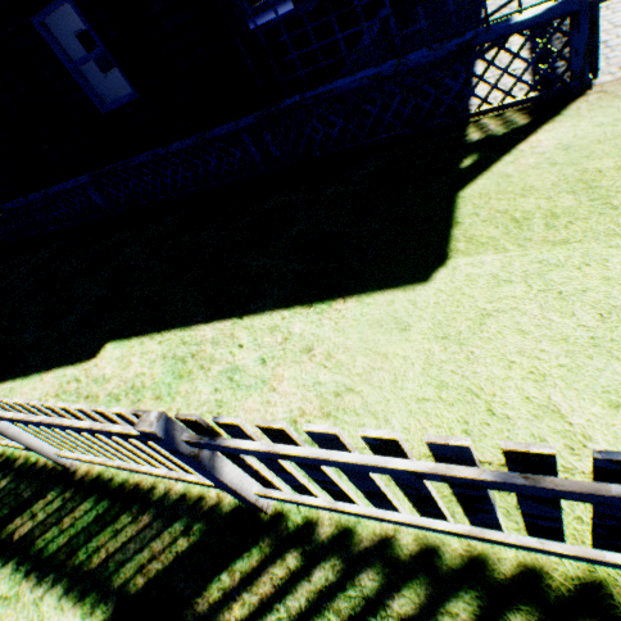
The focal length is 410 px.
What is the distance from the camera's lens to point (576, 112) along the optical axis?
4.77 metres

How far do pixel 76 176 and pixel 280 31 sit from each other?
5788mm

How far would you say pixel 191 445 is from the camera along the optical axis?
2.48 metres

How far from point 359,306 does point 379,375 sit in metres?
0.90

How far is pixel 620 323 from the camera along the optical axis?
286 cm

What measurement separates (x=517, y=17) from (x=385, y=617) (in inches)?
239

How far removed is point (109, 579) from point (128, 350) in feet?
9.16

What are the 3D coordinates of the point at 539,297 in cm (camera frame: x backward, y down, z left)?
(-330, -11, -190)

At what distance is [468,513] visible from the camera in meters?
2.07

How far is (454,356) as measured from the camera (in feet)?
10.8

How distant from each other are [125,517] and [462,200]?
4.61m

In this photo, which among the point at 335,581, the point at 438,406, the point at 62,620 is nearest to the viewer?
the point at 335,581

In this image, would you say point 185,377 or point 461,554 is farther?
point 185,377

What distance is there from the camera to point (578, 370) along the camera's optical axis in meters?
2.78

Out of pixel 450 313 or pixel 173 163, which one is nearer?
pixel 450 313

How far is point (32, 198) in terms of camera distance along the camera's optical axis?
1015cm

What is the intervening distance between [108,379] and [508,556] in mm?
4710

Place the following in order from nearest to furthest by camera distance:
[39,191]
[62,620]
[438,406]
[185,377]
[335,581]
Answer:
[335,581]
[438,406]
[62,620]
[185,377]
[39,191]

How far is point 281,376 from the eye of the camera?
157 inches

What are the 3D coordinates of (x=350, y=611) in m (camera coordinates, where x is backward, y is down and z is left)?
(-2.47, 1.77, -0.25)

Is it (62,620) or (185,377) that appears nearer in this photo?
(62,620)

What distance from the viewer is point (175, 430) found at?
2.41m

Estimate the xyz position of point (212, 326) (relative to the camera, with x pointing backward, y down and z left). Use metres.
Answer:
(-5.06, 0.19, 1.18)
